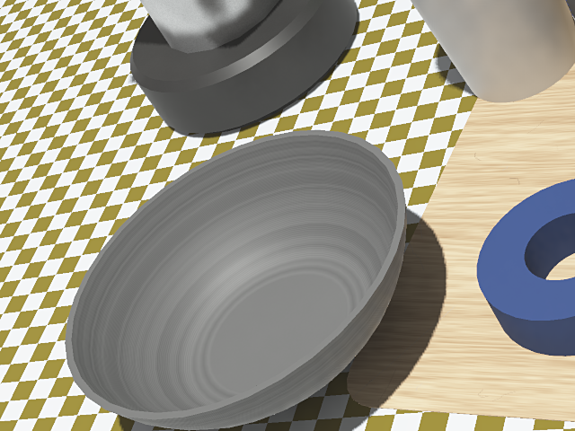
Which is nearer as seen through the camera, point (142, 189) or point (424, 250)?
point (424, 250)

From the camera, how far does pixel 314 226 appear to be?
0.584 meters

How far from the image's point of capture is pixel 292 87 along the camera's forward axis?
0.674m

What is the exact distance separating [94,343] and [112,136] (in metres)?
0.202

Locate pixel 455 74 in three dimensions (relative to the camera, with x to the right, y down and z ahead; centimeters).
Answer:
(7.5, -6.3, 63.7)

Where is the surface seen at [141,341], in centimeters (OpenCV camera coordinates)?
(-5.9, 5.1, 57.3)

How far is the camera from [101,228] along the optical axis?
68.3 centimetres

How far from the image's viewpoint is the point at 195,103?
678 millimetres

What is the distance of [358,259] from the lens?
56.4cm

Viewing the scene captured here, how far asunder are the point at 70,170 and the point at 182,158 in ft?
0.245

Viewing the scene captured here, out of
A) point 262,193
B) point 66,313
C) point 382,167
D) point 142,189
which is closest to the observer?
point 382,167

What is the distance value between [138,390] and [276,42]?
7.62 inches

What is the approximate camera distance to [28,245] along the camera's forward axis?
0.702 metres

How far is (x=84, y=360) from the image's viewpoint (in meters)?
0.546

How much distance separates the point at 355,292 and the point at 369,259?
1.4 cm

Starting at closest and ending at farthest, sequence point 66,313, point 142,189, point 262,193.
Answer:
point 262,193 → point 66,313 → point 142,189

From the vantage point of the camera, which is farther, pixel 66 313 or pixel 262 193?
pixel 66 313

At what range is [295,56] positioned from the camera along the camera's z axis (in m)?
0.667

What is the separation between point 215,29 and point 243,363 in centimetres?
18.8

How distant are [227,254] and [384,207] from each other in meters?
0.082

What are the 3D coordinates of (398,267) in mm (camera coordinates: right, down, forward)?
(39, 18, 505)

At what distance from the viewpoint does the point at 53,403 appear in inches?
23.75

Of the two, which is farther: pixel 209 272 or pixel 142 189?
pixel 142 189
